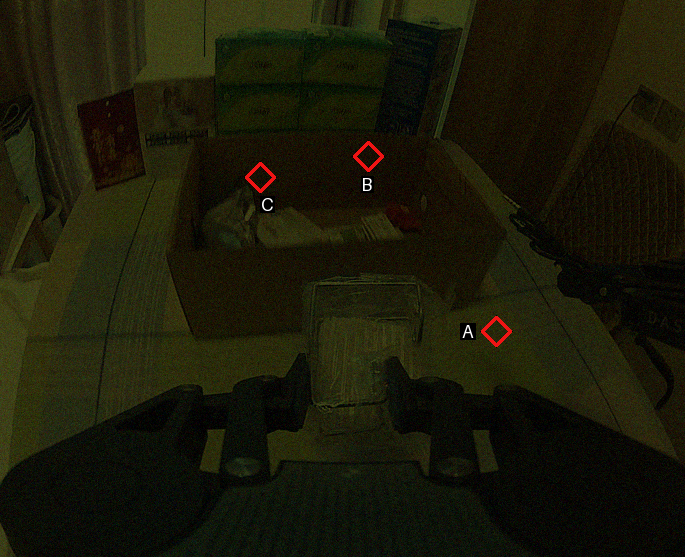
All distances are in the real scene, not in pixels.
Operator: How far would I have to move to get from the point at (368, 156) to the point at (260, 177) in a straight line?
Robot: around 144 mm
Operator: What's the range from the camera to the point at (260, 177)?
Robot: around 463 mm
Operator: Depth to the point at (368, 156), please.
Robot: around 472 mm
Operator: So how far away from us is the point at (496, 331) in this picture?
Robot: around 426 mm
